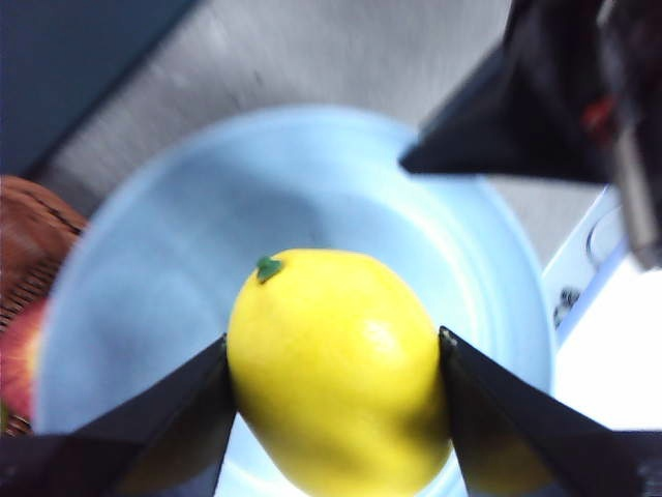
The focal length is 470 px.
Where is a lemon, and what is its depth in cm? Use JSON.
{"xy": [337, 374], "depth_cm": 9.9}
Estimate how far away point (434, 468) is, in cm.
11.3
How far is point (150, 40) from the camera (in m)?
0.350
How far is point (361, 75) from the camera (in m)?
0.363
